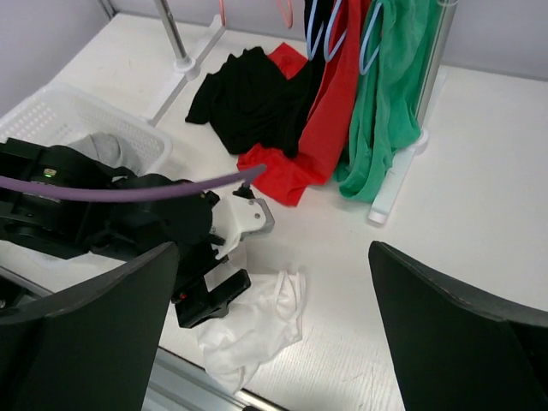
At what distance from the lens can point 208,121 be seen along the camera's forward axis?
2.264ft

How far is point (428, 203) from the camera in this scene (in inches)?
21.54

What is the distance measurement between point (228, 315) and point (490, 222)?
1.405ft

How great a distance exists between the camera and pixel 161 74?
78.5cm

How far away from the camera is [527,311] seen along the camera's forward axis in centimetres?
7.4

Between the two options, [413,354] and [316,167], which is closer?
[413,354]

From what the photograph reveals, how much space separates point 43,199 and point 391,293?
0.830ft

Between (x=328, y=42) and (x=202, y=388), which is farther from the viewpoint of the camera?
(x=202, y=388)

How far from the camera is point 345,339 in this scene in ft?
1.519

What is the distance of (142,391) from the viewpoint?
11.3 centimetres

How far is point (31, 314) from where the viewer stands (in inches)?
2.79

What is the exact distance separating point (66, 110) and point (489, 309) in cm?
78.9

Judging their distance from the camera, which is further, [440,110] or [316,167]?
[440,110]

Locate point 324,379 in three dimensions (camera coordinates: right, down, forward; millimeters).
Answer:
(67, 226, 442)

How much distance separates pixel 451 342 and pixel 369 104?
0.355 metres

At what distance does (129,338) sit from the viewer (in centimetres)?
10.3

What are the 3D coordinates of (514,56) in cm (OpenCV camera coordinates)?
(47.0, -30.0, 65.0)
